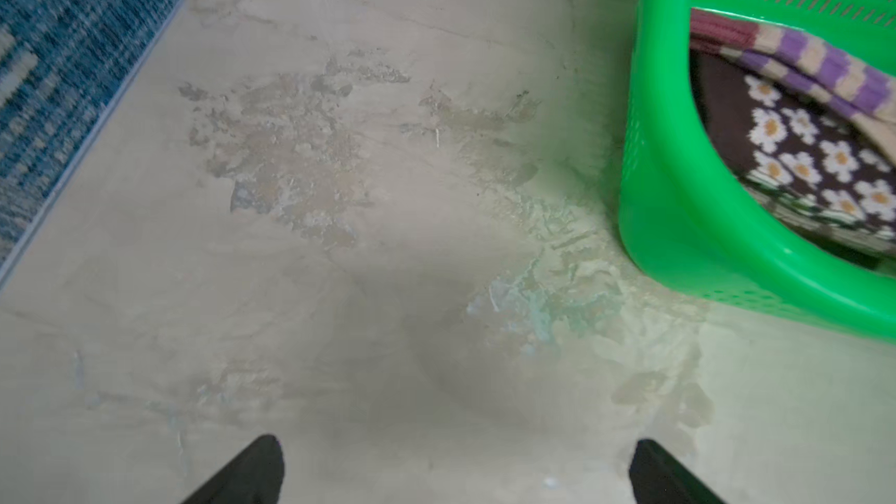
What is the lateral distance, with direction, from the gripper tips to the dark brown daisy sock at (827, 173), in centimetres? Right 17.0cm.
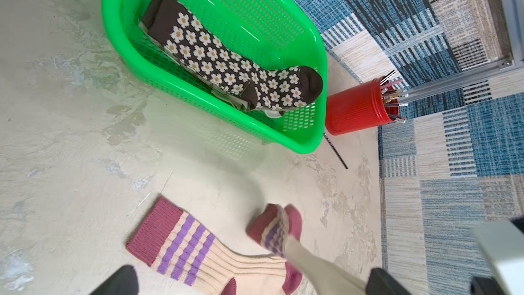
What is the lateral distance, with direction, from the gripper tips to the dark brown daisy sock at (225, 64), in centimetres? Left 5.6cm.
